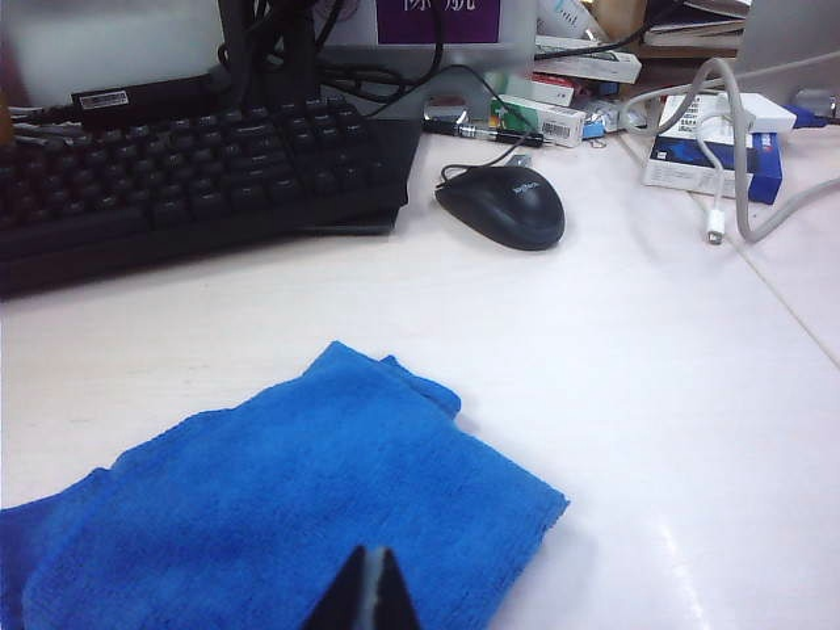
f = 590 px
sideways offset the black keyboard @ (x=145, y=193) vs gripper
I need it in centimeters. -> left: 17.7 cm
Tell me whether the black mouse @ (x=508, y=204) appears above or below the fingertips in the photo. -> above
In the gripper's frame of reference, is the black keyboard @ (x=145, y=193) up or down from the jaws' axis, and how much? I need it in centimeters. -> down: 3.8 cm
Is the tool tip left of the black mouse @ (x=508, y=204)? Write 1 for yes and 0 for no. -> 1
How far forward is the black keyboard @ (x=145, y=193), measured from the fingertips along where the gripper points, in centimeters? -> approx. 30.8 cm
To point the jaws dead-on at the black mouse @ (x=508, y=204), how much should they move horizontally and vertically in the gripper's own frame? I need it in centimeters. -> right: 5.8 cm, down: 4.9 cm
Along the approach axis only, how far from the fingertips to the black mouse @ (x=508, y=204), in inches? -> approx. 12.8 in
